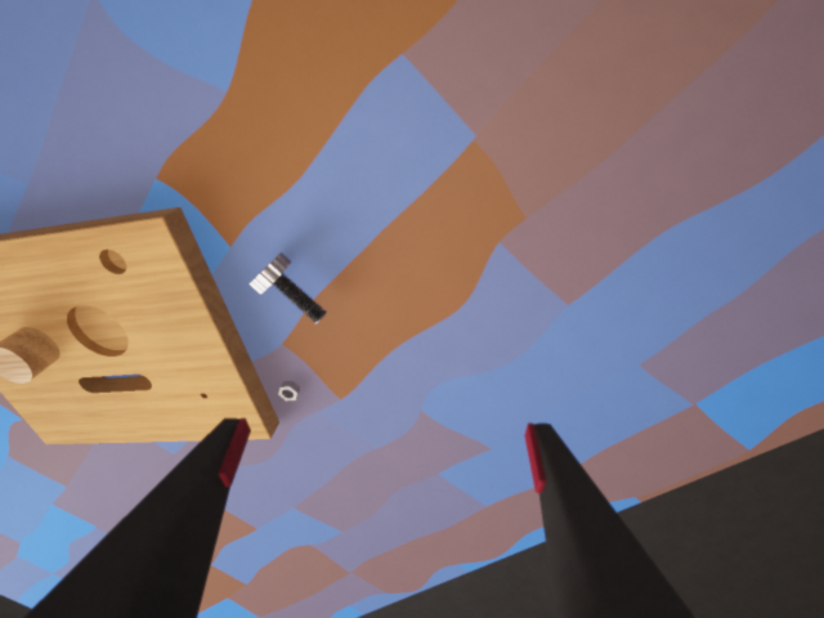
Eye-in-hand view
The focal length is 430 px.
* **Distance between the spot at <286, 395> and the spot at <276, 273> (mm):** 84mm
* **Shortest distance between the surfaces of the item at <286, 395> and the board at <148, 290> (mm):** 11mm
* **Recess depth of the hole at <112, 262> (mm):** 5mm
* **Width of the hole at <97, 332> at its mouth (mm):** 31mm
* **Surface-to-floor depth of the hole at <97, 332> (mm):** 5mm
